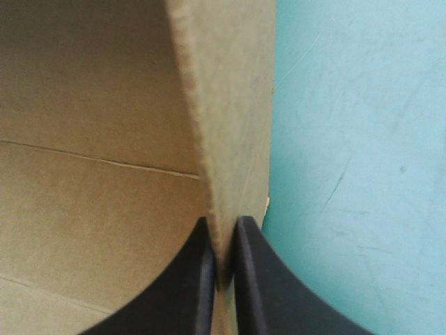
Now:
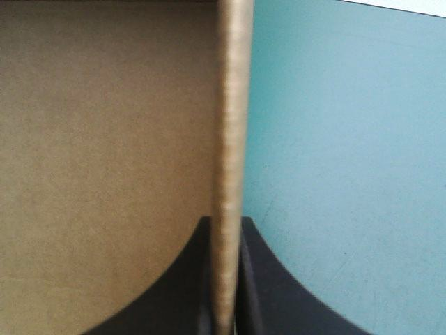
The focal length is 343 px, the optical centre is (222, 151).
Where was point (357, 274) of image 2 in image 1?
[304, 69]
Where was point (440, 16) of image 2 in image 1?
out of view
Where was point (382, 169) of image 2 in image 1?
out of view
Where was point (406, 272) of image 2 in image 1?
[362, 57]
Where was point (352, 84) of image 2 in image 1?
out of view
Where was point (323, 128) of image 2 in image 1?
out of view
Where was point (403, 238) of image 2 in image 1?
[360, 24]
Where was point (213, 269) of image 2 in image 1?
on the gripper
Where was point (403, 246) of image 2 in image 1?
[360, 31]
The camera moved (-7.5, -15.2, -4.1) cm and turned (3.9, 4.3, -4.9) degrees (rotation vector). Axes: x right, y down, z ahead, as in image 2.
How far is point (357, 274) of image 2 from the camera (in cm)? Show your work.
In image 1: (304, 69)
Lens distortion: small
Without the rotation = (304, 69) rotated by (-3.9, -4.3, 4.9) degrees = (282, 100)
Disparity in y = 100 - 274 = -174 px
Pixels from centre = 100 - 151 = -51 px
Depth = (focal length * move down - pixels from centre * move ahead) / disparity = (343 * (-15.2) - (-51) * (-4.1)) / (-174) = (-5213.6 - 209.1) / (-174) = -5422.7 / (-174) = 31.2 cm
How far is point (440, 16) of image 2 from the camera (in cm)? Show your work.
In image 1: out of view, so can't triangulate
Estimated depth ≈ 42.5 cm
